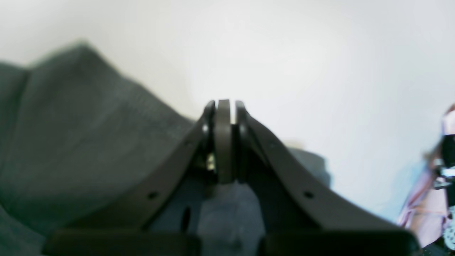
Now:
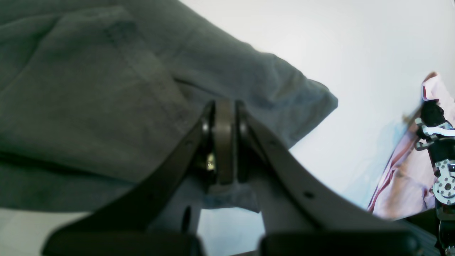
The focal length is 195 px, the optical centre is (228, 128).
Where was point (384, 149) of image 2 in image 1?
[400, 189]
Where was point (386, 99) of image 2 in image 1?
[398, 142]
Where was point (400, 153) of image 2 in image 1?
[417, 192]
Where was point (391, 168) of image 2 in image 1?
[409, 208]
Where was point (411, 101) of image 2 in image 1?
[430, 134]
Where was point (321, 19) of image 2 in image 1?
[315, 86]
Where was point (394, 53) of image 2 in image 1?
[405, 97]
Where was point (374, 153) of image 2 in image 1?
[387, 195]
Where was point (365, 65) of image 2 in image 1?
[371, 116]
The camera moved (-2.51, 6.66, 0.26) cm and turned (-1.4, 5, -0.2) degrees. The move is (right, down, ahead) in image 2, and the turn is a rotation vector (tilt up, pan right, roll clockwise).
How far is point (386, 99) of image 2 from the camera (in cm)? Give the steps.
Match in image 1: (398, 142)
Lens distortion: small
With the camera's turn undone = (398, 142) rotated by (1.4, -5, 0.2) degrees = (370, 137)
Shift in y = 137 − 99 = 38 px
Pixels from centre = 137 − 128 = 9 px
Depth = (focal length × move down − pixels from centre × move ahead) ÷ shift = (195 × 6.66 − 9 × 0.26) ÷ 38 = (1298.7 − 2.34) ÷ 38 = 1296.36 ÷ 38 = 34.1 cm
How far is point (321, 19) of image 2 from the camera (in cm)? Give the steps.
Match in image 1: (315, 86)
Lens distortion: small
With the camera's turn undone = (315, 86) rotated by (1.4, -5, 0.2) degrees = (296, 83)
Shift in y = 83 − 19 = 64 px
Pixels from centre = 83 − 128 = -45 px
Depth = (focal length × move down − pixels from centre × move ahead) ÷ shift = (195 × 6.66 − (-45) × 0.26) ÷ 64 = (1298.7 − (-11.7)) ÷ 64 = 1310.4 ÷ 64 = 20.5 cm
